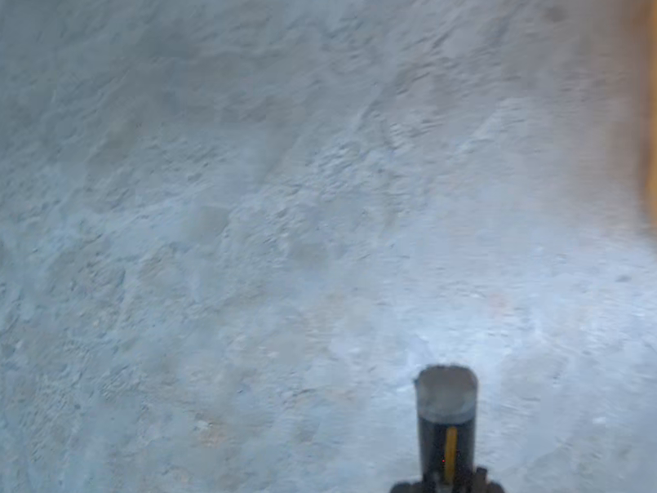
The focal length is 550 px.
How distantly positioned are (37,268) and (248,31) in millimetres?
106

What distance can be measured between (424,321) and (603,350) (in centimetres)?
6.6

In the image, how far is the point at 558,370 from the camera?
191 millimetres

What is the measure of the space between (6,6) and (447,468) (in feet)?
0.609

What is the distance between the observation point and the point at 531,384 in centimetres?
19.5

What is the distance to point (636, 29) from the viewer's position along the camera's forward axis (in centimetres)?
15.1

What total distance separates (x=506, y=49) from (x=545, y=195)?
47 millimetres

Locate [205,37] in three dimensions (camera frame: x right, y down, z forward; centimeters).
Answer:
(-3.7, -6.2, 18.0)

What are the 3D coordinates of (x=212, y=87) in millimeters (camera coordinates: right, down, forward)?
(-35, -48, 185)

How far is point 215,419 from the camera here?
223 millimetres

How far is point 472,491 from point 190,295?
0.140 meters

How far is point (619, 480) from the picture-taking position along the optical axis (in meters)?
0.200

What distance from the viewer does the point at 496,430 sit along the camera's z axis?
202 mm

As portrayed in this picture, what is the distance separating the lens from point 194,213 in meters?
0.199

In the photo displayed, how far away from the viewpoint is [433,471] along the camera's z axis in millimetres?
86

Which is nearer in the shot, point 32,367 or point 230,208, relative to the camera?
point 230,208

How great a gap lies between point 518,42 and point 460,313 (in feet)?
0.292

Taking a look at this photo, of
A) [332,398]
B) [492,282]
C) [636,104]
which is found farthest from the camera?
[332,398]

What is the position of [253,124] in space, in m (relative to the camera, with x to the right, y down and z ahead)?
(-0.022, -0.038, 0.186)

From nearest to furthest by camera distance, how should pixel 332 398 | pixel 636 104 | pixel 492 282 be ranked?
pixel 636 104
pixel 492 282
pixel 332 398

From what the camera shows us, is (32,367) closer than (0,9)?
No

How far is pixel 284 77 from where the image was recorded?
179 mm

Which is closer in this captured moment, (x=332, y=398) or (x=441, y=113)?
(x=441, y=113)
